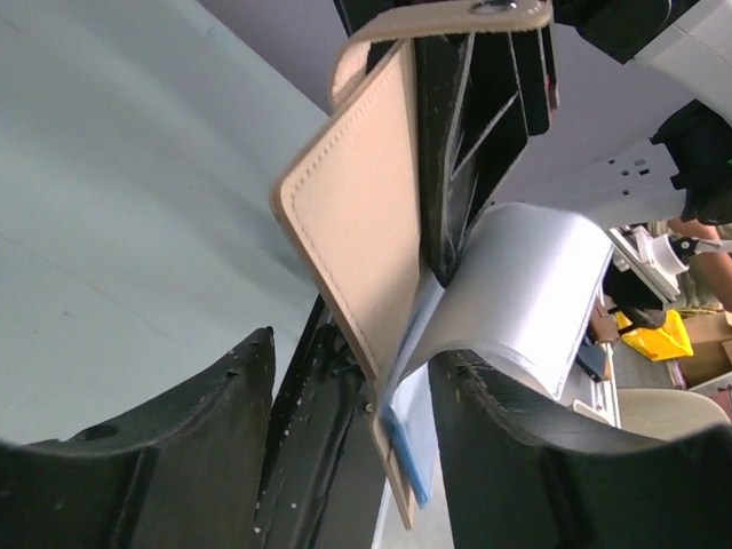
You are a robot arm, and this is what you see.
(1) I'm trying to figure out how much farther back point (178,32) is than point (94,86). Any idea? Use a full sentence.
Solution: The additional distance from the camera to point (178,32), beyond point (94,86), is 4.5 inches.
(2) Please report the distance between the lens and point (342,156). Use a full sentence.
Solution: The distance between the lens and point (342,156) is 4.7 inches.
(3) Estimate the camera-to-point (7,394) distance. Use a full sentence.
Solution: Point (7,394) appears at a camera distance of 12.7 inches.
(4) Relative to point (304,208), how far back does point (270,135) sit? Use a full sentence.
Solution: Point (270,135) sits deeper in the scene than point (304,208), by 19.9 inches.
